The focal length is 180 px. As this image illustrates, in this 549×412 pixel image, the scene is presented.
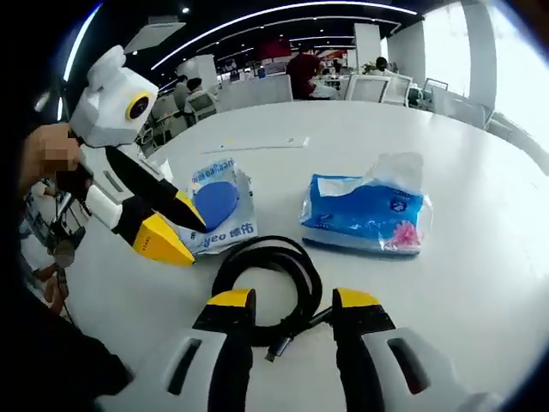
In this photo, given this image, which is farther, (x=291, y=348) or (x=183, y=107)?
(x=183, y=107)

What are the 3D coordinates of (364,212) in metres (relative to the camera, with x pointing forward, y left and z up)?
(0.187, -0.080, -0.004)

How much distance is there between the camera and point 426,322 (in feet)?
0.368

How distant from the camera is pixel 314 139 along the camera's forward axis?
16.52 inches

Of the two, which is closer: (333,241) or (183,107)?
(333,241)

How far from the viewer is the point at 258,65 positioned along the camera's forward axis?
2560mm

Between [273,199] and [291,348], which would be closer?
[291,348]

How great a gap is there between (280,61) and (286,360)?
3550 millimetres

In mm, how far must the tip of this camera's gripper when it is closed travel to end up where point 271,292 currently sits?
57

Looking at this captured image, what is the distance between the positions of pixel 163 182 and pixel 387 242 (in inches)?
9.51

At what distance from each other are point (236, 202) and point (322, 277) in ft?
0.523

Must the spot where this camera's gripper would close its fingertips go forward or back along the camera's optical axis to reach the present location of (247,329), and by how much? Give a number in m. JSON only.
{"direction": "back", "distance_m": 0.057}

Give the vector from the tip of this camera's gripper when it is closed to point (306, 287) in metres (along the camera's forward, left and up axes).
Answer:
(0.027, -0.003, -0.016)

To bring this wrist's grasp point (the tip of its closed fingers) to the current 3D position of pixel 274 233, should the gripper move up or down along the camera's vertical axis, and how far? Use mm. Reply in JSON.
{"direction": "up", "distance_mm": 26}

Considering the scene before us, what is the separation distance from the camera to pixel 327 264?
18.1 centimetres

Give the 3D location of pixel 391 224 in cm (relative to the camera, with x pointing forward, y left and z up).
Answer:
(17.6, -11.0, -1.7)

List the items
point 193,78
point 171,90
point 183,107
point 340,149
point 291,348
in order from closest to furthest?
point 291,348 < point 340,149 < point 193,78 < point 183,107 < point 171,90

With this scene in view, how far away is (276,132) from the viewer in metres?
0.487

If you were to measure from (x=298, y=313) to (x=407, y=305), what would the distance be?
109 millimetres

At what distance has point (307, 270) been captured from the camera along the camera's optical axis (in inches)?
6.61

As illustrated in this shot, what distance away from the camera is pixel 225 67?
267.3cm

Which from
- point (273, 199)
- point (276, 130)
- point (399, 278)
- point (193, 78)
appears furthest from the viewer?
point (193, 78)

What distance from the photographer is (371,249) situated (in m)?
0.174

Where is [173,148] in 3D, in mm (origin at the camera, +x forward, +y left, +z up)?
(611, 489, 255)

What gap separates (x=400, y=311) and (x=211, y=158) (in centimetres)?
48.6

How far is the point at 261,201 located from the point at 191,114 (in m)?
3.208

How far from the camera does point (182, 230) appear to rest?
23.0 cm
